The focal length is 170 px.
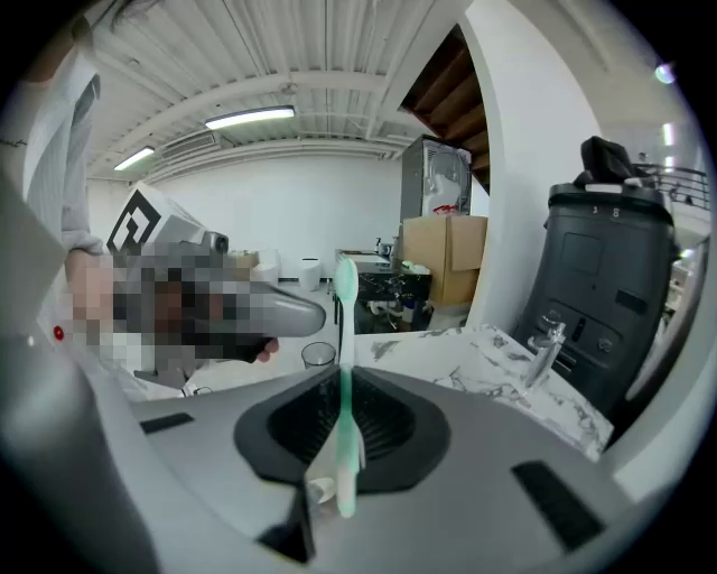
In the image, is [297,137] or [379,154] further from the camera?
[379,154]

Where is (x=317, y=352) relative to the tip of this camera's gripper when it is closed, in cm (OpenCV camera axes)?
(-22.2, 41.8, 104.9)

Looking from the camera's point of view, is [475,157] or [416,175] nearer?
[416,175]

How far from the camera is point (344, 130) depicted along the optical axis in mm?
2251

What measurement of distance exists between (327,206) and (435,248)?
8.660 ft

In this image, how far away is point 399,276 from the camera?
0.81 m

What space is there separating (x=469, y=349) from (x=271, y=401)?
0.54m

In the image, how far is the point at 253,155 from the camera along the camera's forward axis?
2353 mm

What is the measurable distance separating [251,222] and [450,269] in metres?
3.37

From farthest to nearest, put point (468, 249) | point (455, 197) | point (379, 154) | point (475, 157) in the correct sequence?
point (379, 154) → point (475, 157) → point (455, 197) → point (468, 249)

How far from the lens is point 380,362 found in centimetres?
40.0

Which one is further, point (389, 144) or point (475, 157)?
point (389, 144)

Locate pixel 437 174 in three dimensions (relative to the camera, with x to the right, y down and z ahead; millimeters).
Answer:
(784, -1006, 1244)

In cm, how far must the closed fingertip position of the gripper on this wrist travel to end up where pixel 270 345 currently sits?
7.3

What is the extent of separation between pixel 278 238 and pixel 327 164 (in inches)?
65.82

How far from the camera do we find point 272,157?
2.48 meters

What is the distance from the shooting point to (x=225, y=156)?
2.07 meters

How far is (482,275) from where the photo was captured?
2.321 ft

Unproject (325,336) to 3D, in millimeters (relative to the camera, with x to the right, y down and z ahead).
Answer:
(-255, 527, 1731)

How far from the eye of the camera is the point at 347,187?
2.88 metres

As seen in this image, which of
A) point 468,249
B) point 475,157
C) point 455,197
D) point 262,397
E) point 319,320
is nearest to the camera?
point 262,397

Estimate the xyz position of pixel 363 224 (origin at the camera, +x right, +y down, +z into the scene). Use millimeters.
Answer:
(265, -1187, 3101)

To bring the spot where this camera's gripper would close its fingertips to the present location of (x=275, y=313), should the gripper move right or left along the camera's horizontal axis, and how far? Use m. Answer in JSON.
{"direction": "left", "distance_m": 0.042}

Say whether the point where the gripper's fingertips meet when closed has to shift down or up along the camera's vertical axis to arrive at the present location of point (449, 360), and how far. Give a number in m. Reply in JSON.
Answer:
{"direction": "down", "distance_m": 0.165}

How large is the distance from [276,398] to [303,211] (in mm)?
3310

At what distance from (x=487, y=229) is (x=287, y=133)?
3.37m

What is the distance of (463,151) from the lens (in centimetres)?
117.7
